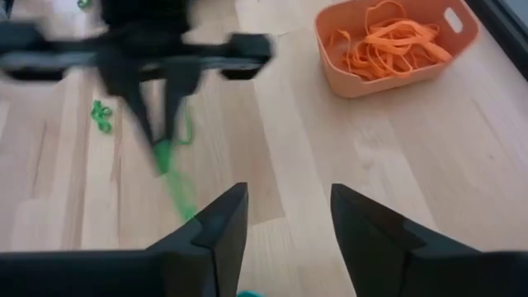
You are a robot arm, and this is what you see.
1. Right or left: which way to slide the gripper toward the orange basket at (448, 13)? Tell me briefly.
The orange basket at (448, 13) is positioned to the gripper's right.
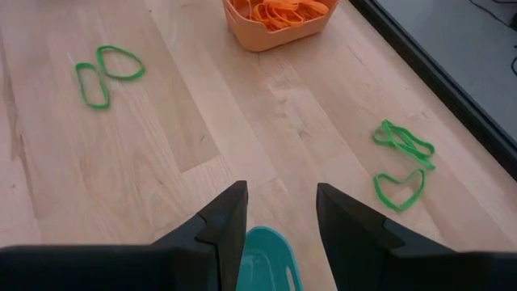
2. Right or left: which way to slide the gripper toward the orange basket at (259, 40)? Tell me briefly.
The orange basket at (259, 40) is positioned to the gripper's left.
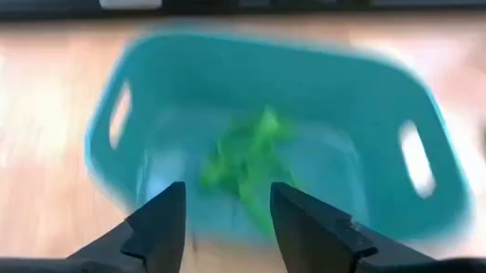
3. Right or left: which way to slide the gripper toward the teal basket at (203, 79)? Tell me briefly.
The teal basket at (203, 79) is positioned to the gripper's left.
